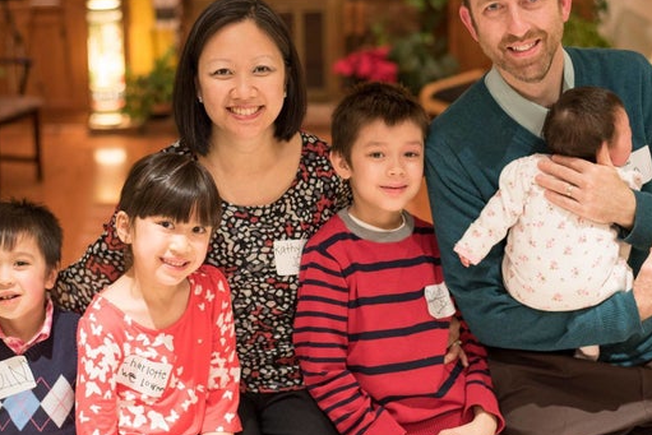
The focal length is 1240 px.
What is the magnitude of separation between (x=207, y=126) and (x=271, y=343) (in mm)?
471

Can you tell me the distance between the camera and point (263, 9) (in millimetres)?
2500

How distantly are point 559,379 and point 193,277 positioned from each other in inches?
29.0

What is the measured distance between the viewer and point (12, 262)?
230 cm

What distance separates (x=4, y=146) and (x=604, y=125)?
5901mm

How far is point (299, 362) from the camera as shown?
252cm

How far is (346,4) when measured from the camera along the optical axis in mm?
8046

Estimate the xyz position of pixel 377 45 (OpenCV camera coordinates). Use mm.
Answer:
(333, -1122, 8052)

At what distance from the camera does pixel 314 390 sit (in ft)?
7.85

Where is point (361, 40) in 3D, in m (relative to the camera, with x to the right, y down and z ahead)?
(0.24, -1.17, 8.16)

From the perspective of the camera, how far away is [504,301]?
234 cm

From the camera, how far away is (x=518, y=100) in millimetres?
2411

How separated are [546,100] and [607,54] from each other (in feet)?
0.55

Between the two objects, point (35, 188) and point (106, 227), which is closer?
point (106, 227)

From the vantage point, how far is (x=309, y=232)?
2527 mm

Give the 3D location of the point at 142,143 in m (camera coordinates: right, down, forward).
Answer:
(-1.12, -0.45, 7.56)

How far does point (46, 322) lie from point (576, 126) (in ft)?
3.44

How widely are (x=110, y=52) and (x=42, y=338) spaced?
213 inches

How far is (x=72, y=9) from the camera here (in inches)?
300

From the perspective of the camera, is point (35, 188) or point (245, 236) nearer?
point (245, 236)
